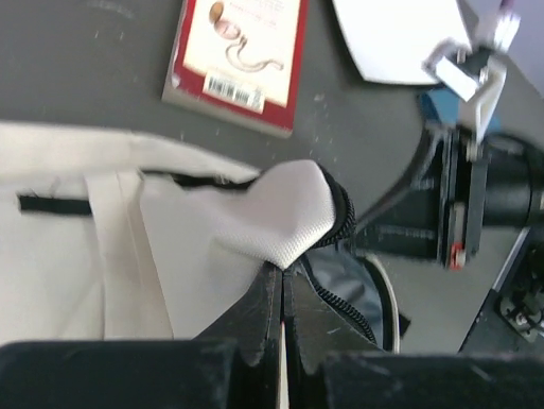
Q1. At what distance from the camera does the spot at pixel column 422, row 186 appear? No need to be exact. Answer in a sentence.
A1. I'd estimate 297 mm.

Q2. How far away from the viewer does the spot at pixel column 473, row 276 sit? No need to be exact. Tell me briefly.
A2. Maybe 491 mm.

Q3. how far away is the spot at pixel column 65, row 299 from the camera in this shot
No need to be exact. Tell me briefly.
A3. 305 mm from the camera.

Q4. distance camera the spot at pixel column 542, row 261
No need to be exact. Tell me briefly.
A4. About 503 mm from the camera.

